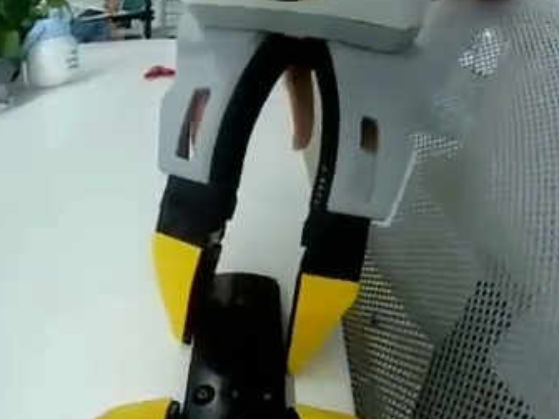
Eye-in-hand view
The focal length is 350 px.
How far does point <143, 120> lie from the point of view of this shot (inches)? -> 15.6 in
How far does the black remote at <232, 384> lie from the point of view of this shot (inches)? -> 4.3 in
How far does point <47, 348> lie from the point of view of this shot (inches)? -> 5.0 in
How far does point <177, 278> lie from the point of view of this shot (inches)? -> 5.2 in
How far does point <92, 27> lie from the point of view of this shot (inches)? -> 59.3 in
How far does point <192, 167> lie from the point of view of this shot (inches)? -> 4.9 in
